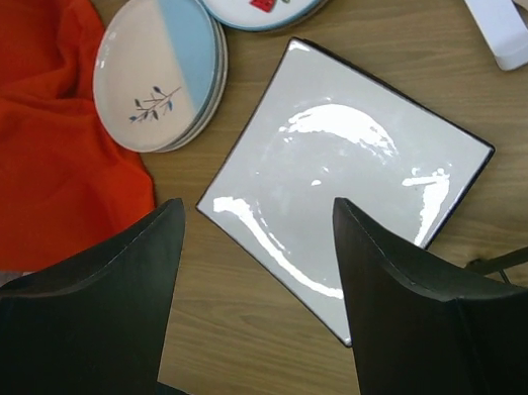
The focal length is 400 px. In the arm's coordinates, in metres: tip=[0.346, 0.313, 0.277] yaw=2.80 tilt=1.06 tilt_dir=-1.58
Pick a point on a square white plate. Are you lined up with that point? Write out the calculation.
Square white plate: pixel (332, 133)
Where the gripper would land if lowered vertically: (395, 199)
Gap right in the image ~ -0.057 m
Gap up in the image ~ 0.064 m
Image right, in the arm's axes = (cos(yaw), sin(yaw)) = (cos(2.80), sin(2.80)) = (-0.942, 0.335)
Image up, in the arm's axes = (-sin(yaw), cos(yaw)) = (-0.335, -0.942)
Move = gap right * image right + gap up * image up = -0.057 * (-0.942, 0.335) + 0.064 * (-0.335, -0.942) = (0.032, -0.079) m
Goal = tip + move = (0.346, 0.313) + (0.032, -0.079) = (0.378, 0.234) m
Distance to move = sqrt(0.032**2 + (-0.079)**2) = 0.085 m
Lined up (within 0.02 m)? 0.085 >= 0.02, so no
